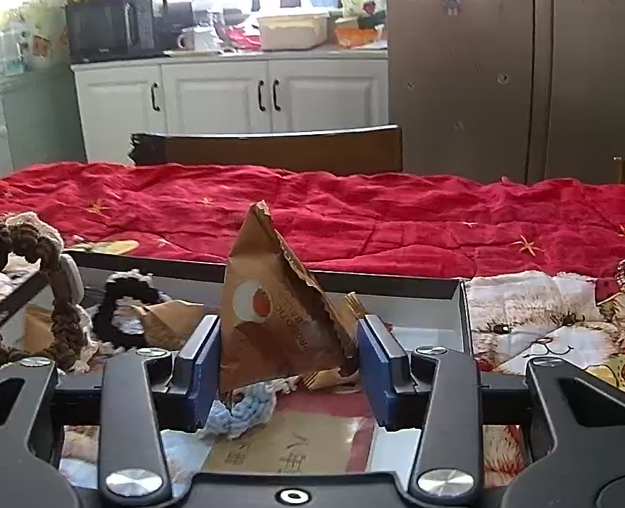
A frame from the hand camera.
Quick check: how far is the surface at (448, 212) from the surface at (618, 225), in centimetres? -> ~18.4 centimetres
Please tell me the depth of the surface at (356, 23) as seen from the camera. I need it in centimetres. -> ~181.8 centimetres
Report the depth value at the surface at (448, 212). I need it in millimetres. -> ~546 millimetres
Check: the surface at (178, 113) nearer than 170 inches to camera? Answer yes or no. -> yes
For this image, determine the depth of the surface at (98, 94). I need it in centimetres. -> ~202.9 centimetres
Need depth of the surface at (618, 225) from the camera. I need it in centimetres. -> ~48.3 centimetres
